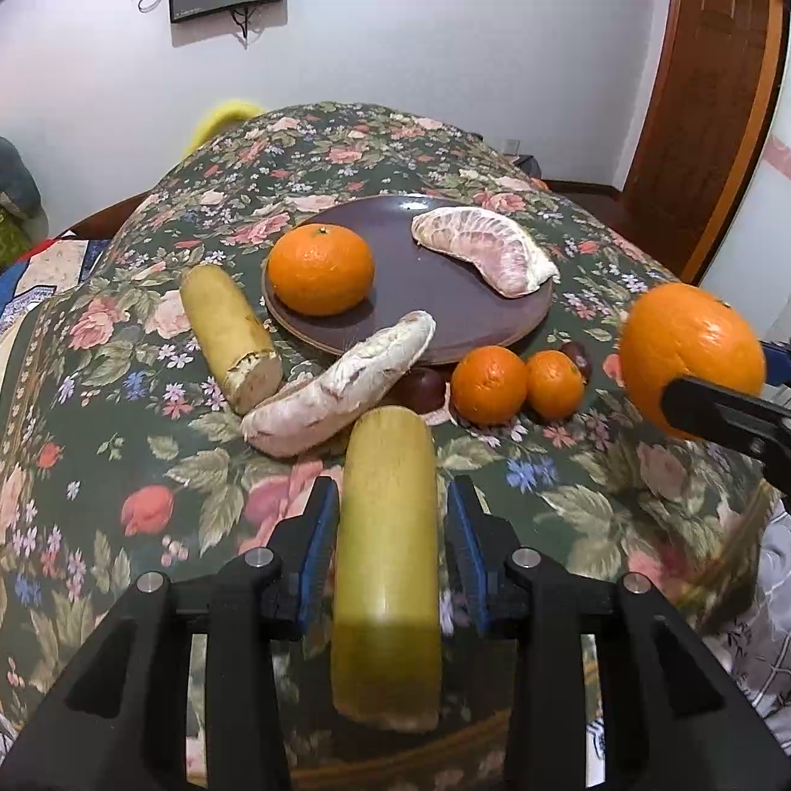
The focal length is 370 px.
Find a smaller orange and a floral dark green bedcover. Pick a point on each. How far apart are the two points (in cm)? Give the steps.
Smaller orange: at (488, 383), depth ≈ 15.7 cm
Floral dark green bedcover: at (120, 468), depth ≈ 14.3 cm
Gap in the image plane ≈ 17.8 cm
Depth gap = 15.7 - 14.3 = 1.4 cm
Total distance = √(gap in the image plane² + depth gap²) = √(17.8² + 1.4²) = 17.9 cm
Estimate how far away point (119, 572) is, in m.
0.112
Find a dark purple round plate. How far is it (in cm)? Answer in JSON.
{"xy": [414, 278], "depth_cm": 24.8}
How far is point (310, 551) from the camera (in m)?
0.082
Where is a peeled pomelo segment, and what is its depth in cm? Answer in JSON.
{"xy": [488, 240], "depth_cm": 24.2}
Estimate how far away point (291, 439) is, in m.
0.143
